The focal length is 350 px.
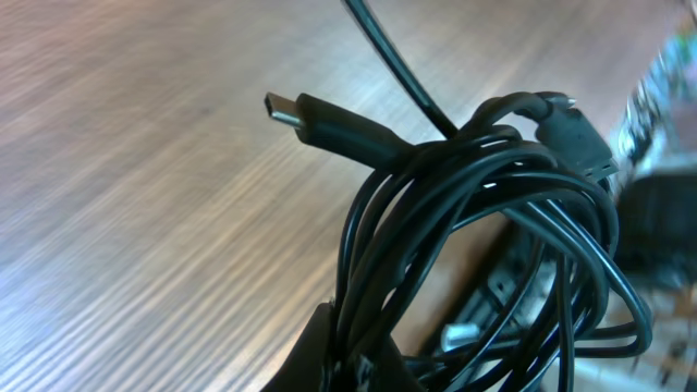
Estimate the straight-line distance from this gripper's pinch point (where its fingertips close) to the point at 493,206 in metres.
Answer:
0.050

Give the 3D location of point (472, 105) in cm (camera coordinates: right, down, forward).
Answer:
(12.7, -9.5, 36.5)

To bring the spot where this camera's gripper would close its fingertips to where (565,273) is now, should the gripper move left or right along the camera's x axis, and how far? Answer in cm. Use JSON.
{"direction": "right", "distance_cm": 6.8}

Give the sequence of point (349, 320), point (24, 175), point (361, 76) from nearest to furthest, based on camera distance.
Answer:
1. point (349, 320)
2. point (24, 175)
3. point (361, 76)

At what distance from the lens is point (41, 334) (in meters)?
0.210

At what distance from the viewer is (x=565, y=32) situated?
43.7cm

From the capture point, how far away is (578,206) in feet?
0.322

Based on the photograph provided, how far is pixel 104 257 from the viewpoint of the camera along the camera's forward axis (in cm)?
22.4

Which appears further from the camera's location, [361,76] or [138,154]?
[361,76]

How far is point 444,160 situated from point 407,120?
25.3cm

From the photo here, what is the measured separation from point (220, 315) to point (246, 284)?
0.090 ft

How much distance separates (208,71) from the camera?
0.837ft

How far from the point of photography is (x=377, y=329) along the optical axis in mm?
76

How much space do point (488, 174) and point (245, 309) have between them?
223mm

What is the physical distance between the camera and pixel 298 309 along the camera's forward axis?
279 millimetres

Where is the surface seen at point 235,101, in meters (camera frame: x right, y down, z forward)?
(-0.085, -0.071, 0.263)

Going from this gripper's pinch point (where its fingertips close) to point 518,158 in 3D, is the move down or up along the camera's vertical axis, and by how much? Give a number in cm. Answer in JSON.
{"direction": "up", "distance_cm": 4.3}

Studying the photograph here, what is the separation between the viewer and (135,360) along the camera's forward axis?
0.230m

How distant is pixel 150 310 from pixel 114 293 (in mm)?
25

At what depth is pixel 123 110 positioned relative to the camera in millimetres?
232

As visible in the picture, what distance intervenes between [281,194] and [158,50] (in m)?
0.131

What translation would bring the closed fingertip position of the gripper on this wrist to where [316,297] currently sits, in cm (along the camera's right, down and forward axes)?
(-2.5, 4.7, 18.9)

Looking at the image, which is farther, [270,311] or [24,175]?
[270,311]

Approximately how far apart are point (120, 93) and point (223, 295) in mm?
154

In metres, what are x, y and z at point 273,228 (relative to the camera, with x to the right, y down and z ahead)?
(-0.058, 0.024, 0.272)

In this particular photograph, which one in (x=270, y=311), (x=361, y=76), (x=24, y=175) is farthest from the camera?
(x=361, y=76)

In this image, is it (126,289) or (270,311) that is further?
(270,311)
